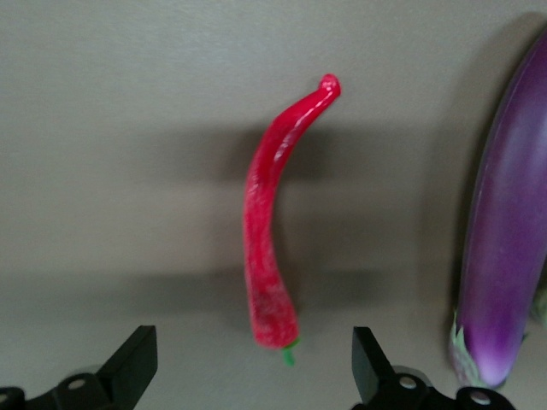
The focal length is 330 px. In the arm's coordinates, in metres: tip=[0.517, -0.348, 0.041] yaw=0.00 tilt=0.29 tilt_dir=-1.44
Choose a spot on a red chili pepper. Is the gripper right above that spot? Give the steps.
Red chili pepper: at (274, 324)
Spot straight below the gripper: (256, 293)
Offset right in the picture: about 0.011 m
Offset up in the picture: about -0.023 m
Picture right, in the arm's axes = (cos(yaw), sin(yaw)) = (cos(0.00), sin(0.00)) = (1.000, 0.000)
Picture up, in the arm's axes = (-sin(yaw), cos(yaw)) = (0.000, 1.000)
Move = offset right * picture right + offset up * picture up = 0.011 * (1.000, 0.000) + (-0.023) * (0.000, 1.000) = (0.011, -0.023) m
New position = tip + move = (0.517, -0.348) + (0.011, -0.023) = (0.528, -0.371) m
Length of the move = sqrt(0.011^2 + (-0.023)^2) = 0.025 m
Lined up (within 0.02 m)? 0.025 >= 0.02, so no
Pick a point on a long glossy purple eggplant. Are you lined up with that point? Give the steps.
Long glossy purple eggplant: at (506, 241)
Spot straight below the gripper: (256, 293)
Offset right in the picture: about 0.138 m
Offset up in the picture: about 0.033 m
Picture right, in the arm's axes = (cos(yaw), sin(yaw)) = (cos(0.00), sin(0.00)) = (1.000, 0.000)
Picture up, in the arm's axes = (-sin(yaw), cos(yaw)) = (0.000, 1.000)
Move = offset right * picture right + offset up * picture up = 0.138 * (1.000, 0.000) + 0.033 * (0.000, 1.000) = (0.138, 0.033) m
New position = tip + move = (0.517, -0.348) + (0.138, 0.033) = (0.655, -0.315) m
Length of the move = sqrt(0.138^2 + 0.033^2) = 0.142 m
Lined up (within 0.02 m)? 0.142 >= 0.02, so no
